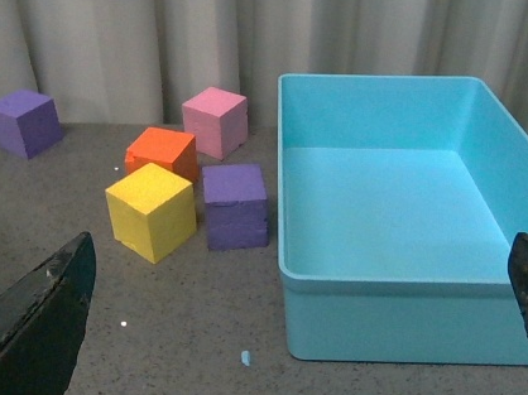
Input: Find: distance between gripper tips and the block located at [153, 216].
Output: 36.7 centimetres.
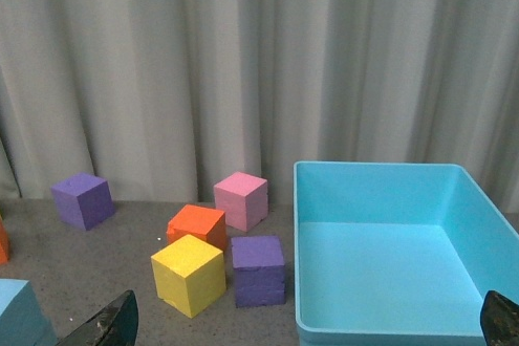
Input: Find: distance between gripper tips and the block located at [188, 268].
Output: 36.8 centimetres.
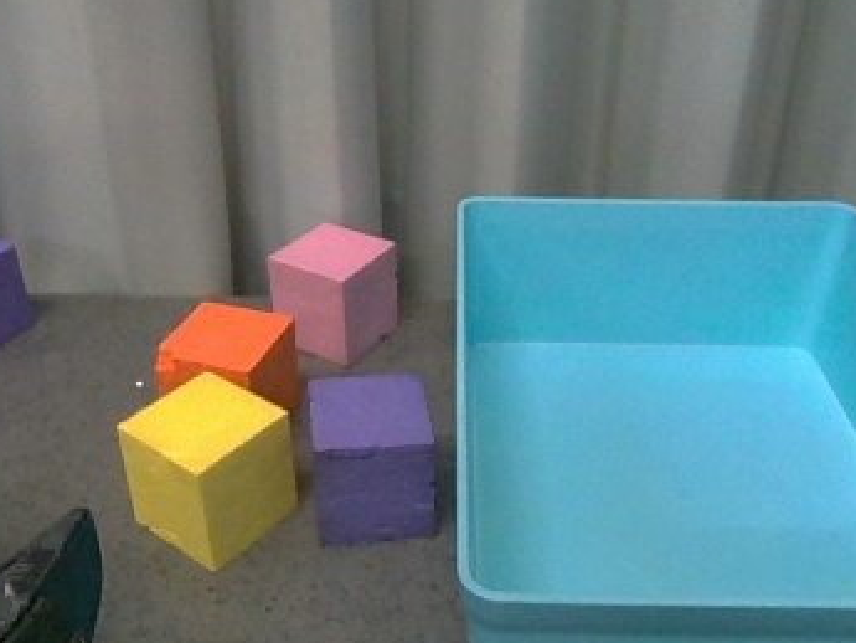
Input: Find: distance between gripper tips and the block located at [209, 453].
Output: 36.8 centimetres.
